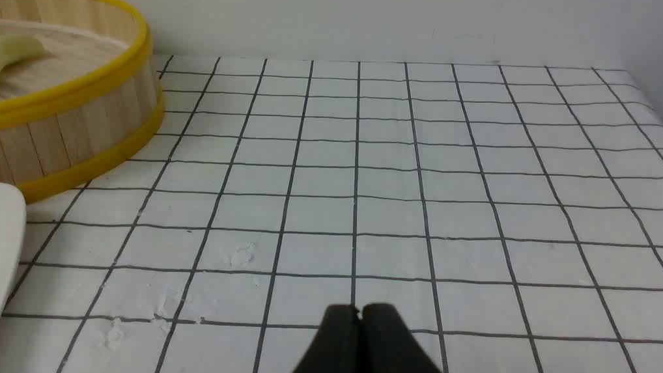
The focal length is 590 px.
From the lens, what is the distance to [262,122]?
0.489 metres

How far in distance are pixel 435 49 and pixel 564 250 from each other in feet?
0.987

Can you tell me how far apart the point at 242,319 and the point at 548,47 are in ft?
1.420

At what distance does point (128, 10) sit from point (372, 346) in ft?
1.525

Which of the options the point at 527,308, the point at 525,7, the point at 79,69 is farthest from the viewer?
the point at 525,7

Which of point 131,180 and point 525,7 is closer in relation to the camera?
point 131,180

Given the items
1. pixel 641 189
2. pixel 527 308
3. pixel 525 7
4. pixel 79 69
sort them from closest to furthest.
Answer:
pixel 527 308 → pixel 641 189 → pixel 79 69 → pixel 525 7

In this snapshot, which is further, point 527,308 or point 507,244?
point 507,244

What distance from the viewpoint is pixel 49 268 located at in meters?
0.341

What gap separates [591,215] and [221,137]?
0.900 feet

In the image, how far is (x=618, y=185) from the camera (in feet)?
1.332

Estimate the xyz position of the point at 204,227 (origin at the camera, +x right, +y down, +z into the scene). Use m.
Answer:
(-0.080, 0.026, 0.373)

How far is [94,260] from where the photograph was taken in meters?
0.347

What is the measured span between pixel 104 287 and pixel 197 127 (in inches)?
7.27

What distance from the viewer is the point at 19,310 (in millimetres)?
313

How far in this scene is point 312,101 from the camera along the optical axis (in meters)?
0.519

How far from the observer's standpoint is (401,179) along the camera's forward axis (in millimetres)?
416

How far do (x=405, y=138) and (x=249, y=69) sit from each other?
19.4 cm

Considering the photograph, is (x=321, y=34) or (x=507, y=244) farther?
(x=321, y=34)

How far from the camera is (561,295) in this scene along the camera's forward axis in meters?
0.320

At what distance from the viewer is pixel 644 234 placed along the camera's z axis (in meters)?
0.360

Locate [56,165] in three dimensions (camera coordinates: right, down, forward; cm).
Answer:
(-17.8, -1.4, 38.9)

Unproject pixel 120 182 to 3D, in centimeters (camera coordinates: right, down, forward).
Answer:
(-14.6, -0.3, 41.4)
